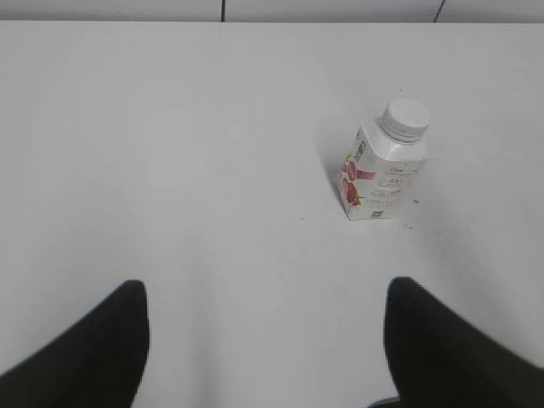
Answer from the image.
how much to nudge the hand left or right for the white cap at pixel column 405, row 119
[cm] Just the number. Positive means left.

-11.2

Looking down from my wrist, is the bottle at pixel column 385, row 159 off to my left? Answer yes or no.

No

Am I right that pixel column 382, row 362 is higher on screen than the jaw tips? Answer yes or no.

No

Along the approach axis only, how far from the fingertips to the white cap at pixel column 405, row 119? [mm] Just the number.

244

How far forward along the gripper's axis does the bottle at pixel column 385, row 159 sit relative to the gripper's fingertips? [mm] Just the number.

246

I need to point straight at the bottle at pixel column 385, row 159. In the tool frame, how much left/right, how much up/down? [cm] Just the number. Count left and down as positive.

-10.1, 3.7

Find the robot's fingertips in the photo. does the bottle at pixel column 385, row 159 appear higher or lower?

Higher

